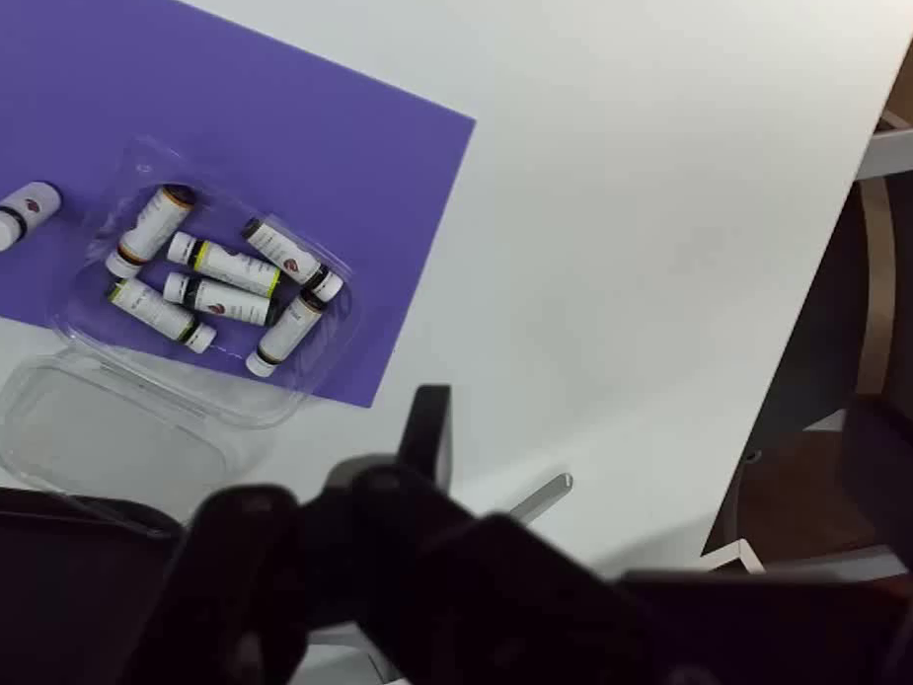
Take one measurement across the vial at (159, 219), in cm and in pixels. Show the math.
Actual size ≈ 8.2 cm
Edges: (116, 276), (185, 186)
Size in the image = sqrt((185 - 116)^2 + (276 - 186)^2) = 113 px
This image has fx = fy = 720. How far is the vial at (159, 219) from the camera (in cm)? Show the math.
Depth = focal length * actual size / size in the image = 720 * 8.2 / 113 = 52.2 cm
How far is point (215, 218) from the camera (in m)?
0.53
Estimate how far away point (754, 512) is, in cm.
184.9
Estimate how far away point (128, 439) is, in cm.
60.1
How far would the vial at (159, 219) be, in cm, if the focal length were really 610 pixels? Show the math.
Depth = focal length * actual size / size in the image = 610 * 8.2 / 113 = 44.3 cm
